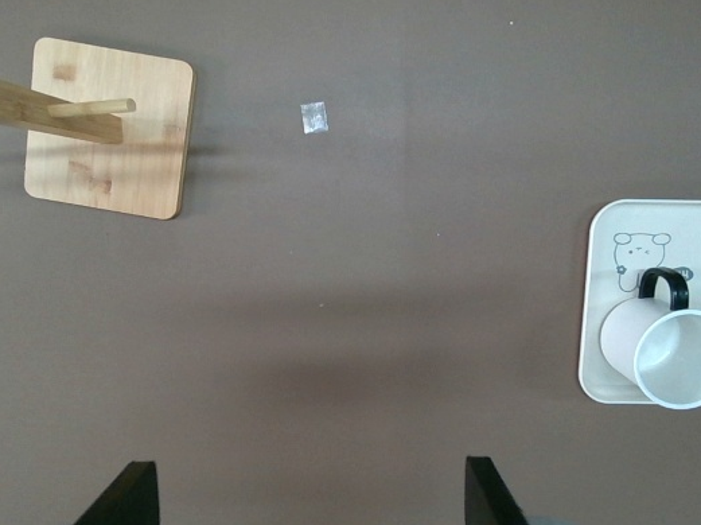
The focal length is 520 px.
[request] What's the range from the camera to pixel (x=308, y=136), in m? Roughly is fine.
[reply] 0.53
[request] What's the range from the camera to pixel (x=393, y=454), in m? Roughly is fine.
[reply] 0.58
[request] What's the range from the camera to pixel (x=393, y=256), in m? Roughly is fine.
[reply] 0.55
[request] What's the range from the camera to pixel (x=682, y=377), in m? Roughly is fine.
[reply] 0.53
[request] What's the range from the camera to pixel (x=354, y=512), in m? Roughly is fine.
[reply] 0.59
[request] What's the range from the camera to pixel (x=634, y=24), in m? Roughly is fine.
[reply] 0.52
